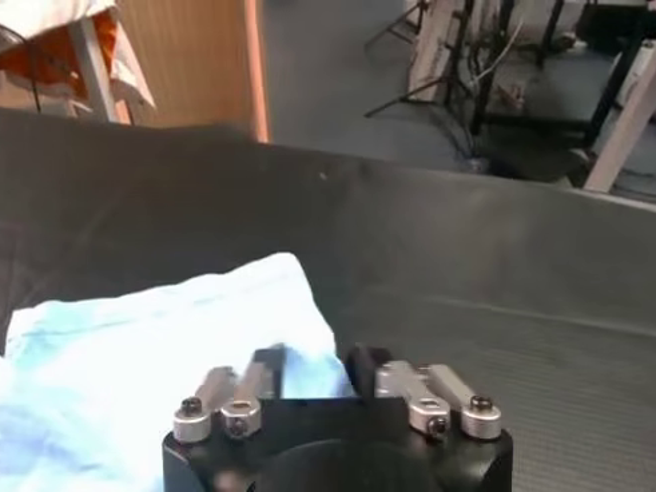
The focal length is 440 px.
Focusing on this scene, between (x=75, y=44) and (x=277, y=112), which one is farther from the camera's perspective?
(x=277, y=112)

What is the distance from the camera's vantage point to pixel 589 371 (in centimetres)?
23.1

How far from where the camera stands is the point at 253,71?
4.558ft

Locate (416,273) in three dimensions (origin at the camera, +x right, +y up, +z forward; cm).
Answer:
(5.4, -1.7, 27.6)

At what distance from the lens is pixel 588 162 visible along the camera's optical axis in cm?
188.3

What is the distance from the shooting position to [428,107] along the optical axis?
229.4 centimetres

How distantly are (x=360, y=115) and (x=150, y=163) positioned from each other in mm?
1968

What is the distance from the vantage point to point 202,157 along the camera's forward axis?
14.47 inches

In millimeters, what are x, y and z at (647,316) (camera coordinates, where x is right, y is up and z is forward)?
(180, -40, 258)

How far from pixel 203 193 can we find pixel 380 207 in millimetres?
133

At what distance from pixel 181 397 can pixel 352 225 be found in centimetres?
15.6

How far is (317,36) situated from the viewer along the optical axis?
10.081 feet

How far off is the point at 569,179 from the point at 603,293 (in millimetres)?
1724

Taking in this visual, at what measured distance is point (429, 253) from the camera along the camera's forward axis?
29.0cm

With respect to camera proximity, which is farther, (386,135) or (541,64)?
(541,64)

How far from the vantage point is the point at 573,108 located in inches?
91.43

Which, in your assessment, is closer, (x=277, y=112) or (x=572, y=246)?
(x=572, y=246)

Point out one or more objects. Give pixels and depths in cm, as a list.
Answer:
- T-shirt (139, 361): 24.0 cm
